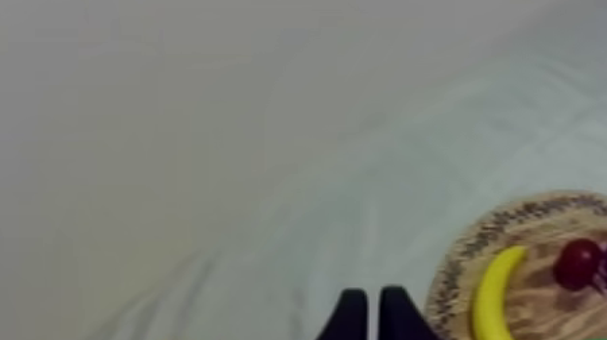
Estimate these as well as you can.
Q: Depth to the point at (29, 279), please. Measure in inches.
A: Approximately 23.9 in.
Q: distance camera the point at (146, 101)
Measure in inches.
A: That's 23.4 in.
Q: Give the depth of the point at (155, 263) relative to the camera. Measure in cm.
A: I'd estimate 70.6 cm.
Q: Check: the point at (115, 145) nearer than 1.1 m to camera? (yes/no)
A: Yes
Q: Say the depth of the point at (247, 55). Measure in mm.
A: Roughly 634 mm from the viewpoint.
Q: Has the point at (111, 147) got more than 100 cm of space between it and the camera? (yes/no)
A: No
